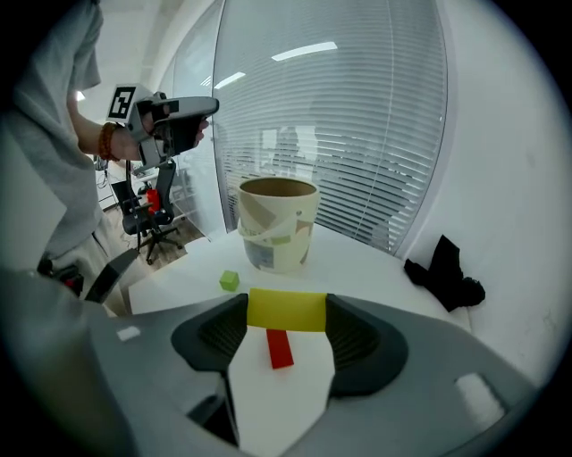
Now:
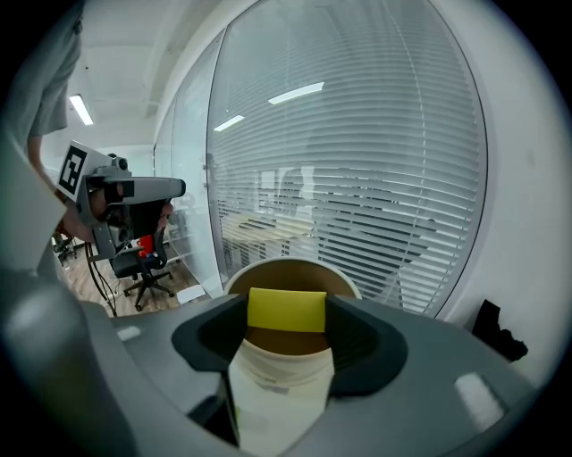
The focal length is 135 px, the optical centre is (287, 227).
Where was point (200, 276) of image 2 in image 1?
[206, 229]
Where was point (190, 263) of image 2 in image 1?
[196, 219]
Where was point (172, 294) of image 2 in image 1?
[181, 247]
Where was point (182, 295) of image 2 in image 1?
[190, 247]
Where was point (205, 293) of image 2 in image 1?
[210, 243]
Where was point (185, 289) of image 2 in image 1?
[192, 241]
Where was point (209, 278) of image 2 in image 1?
[215, 230]
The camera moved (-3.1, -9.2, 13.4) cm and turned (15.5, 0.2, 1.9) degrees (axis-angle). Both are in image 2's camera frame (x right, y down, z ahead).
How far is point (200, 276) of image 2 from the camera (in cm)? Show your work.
Same point in image 1: (206, 229)
Lens distortion: too large to triangulate
Estimated depth ≈ 116.8 cm
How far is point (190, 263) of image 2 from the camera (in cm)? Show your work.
Same point in image 1: (196, 219)
Lens distortion: too large to triangulate
Estimated depth ≈ 130.5 cm
